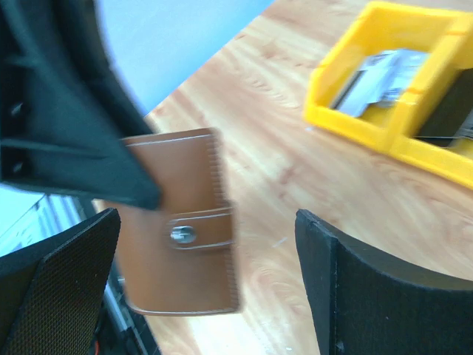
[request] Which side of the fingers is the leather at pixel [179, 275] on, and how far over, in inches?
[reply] left 0.6 in
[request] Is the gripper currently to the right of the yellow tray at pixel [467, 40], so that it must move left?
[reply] no
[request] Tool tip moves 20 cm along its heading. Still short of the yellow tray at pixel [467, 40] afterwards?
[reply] yes
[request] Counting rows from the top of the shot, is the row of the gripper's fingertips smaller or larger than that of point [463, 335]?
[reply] smaller
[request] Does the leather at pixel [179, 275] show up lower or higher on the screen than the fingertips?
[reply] lower
